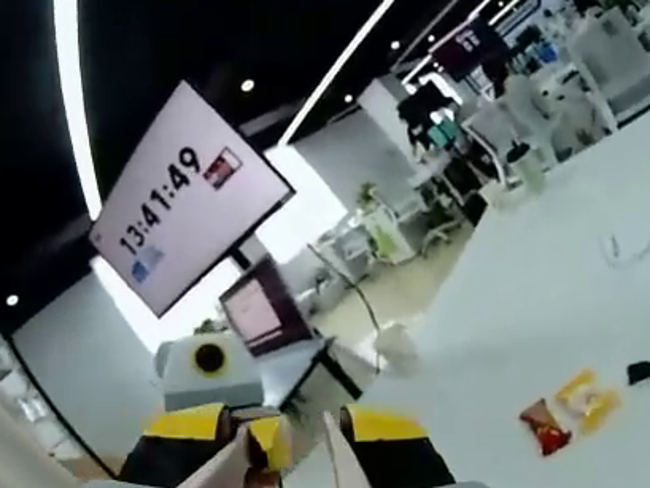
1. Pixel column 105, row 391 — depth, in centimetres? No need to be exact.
325
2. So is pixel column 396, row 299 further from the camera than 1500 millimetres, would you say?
Yes
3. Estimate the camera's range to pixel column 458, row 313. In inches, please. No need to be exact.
26
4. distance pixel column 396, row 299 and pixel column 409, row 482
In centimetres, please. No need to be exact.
336
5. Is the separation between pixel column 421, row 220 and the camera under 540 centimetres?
Yes
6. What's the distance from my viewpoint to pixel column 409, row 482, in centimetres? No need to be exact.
6
